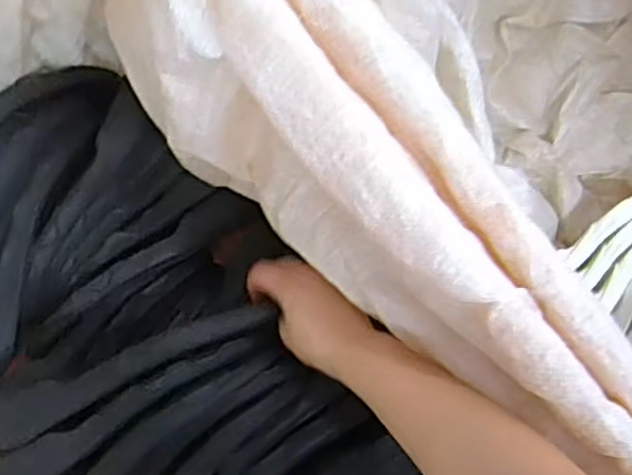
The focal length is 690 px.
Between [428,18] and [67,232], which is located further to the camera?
[67,232]

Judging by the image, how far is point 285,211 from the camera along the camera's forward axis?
0.525 m

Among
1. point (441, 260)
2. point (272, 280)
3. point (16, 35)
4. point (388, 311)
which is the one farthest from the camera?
point (16, 35)

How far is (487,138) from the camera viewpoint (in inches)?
25.46

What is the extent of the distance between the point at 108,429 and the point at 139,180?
245 millimetres

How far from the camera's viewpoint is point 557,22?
0.790m

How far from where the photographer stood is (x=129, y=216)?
0.695 metres

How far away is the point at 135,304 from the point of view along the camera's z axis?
678mm

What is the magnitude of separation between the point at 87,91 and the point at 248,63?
31.0 centimetres

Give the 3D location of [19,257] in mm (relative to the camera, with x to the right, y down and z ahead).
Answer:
(-266, 21, 670)

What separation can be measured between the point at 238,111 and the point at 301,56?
0.096 metres

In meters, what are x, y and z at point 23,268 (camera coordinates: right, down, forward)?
(-0.263, 0.031, 0.671)

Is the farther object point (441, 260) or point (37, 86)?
point (37, 86)

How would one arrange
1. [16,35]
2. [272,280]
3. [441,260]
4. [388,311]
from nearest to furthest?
[441,260] → [388,311] → [272,280] → [16,35]

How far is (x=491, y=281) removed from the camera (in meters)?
0.396

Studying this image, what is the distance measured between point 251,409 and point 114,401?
0.346 feet

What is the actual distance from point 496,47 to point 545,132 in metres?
0.109

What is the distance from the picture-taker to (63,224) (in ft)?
2.227

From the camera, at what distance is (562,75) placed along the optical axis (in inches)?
30.83

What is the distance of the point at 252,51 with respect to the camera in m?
0.420

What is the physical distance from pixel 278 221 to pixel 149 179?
0.214 meters

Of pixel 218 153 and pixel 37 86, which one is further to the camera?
pixel 37 86

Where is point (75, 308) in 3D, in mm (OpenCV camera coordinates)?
(-222, 69, 679)
